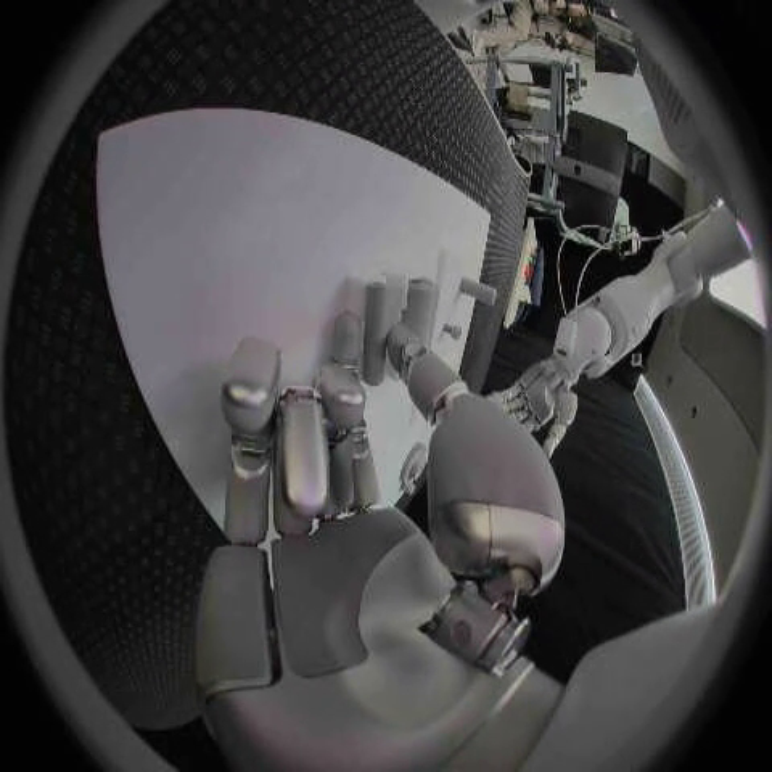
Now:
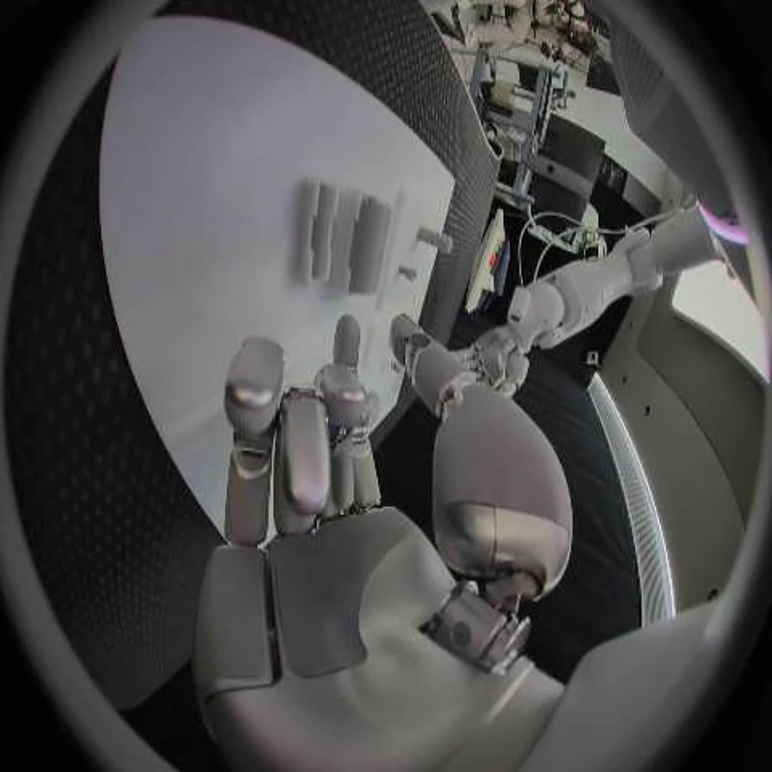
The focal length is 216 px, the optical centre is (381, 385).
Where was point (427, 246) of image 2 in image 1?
[467, 298]
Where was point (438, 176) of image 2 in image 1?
[474, 218]
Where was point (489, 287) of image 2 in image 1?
[526, 298]
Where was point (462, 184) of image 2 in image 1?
[496, 214]
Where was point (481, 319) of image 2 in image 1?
[518, 331]
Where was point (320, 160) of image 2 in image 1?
[356, 251]
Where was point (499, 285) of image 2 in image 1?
[536, 295]
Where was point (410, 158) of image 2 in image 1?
[448, 212]
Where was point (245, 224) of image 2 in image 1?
[284, 347]
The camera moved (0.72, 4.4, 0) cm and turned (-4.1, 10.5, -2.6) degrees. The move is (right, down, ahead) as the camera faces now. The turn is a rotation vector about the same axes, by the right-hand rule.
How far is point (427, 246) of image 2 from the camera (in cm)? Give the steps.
Match in image 1: (467, 298)
Lens distortion: too large to triangulate
Depth by eye: about 28.6 cm
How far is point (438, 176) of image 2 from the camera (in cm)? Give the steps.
Match in image 1: (474, 218)
Lens distortion: too large to triangulate
Depth by eye: about 22.7 cm
